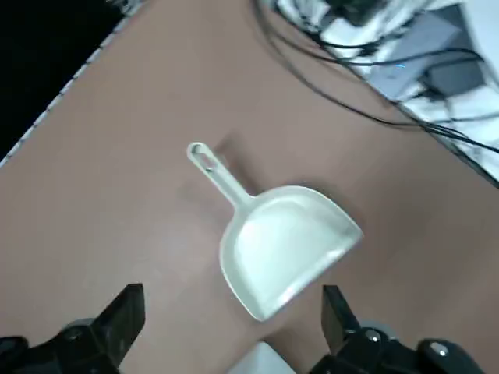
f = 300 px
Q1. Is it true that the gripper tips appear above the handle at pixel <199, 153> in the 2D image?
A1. No.

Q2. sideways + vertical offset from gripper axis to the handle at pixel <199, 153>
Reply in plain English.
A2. It's 8.5 centimeters to the left and 6.8 centimeters up.

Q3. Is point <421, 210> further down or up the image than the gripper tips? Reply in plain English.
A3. Point <421, 210> is further up in the image.

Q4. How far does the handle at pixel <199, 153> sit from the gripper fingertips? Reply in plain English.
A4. The gap is 38.9 centimeters.

